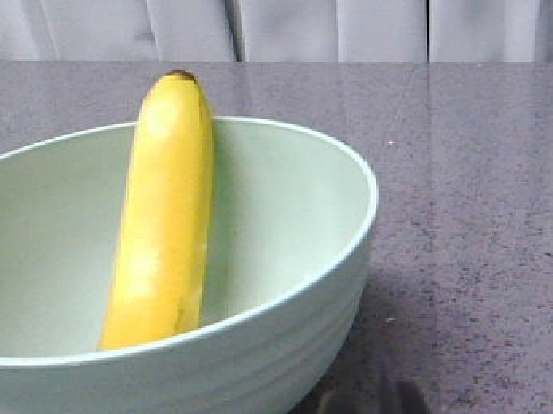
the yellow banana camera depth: 34 centimetres
